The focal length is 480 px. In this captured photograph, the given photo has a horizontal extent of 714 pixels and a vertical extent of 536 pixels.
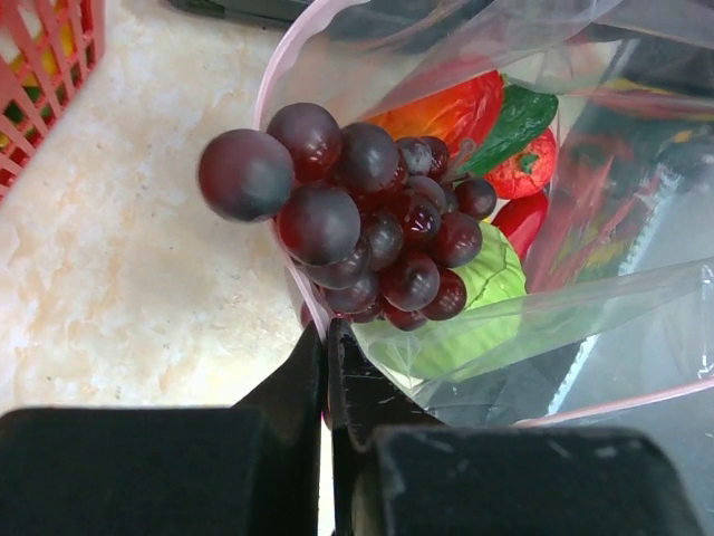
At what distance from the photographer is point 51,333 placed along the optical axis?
0.307 m

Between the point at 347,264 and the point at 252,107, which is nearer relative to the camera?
the point at 347,264

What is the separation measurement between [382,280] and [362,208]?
25 millimetres

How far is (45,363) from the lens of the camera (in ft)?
1.007

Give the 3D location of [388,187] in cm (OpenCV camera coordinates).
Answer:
(0.9, -2.4, 14.1)

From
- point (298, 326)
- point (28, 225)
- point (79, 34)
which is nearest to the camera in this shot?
point (79, 34)

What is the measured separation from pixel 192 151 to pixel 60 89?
9.1 centimetres

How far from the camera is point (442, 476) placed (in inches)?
1.27

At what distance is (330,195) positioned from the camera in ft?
0.369

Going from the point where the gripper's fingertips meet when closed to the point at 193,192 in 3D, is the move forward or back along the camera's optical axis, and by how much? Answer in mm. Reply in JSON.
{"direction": "forward", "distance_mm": 186}

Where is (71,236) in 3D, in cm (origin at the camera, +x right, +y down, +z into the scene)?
(-19.1, -2.1, 30.9)

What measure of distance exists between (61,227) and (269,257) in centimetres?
14.1

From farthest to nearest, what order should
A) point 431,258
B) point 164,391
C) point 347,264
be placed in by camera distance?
point 164,391
point 431,258
point 347,264

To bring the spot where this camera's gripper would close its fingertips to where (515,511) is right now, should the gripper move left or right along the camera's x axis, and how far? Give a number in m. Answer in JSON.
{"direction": "right", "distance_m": 0.019}

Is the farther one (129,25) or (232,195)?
(129,25)

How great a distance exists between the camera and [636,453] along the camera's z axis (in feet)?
0.111

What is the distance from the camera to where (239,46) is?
34.1 centimetres

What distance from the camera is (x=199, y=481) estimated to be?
0.031 metres

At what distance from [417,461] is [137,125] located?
34.4cm

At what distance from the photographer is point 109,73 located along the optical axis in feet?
1.025

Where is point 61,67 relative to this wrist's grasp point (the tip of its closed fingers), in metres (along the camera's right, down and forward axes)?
(-0.143, -0.122, 0.088)

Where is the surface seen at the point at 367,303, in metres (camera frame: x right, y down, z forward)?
(0.003, 0.011, 0.148)

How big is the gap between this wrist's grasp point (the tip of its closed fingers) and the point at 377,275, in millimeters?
23

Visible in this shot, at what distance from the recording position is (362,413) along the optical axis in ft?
0.262

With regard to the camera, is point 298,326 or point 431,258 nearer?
point 431,258

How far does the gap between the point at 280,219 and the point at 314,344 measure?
3.3cm

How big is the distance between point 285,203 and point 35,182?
10.83 inches
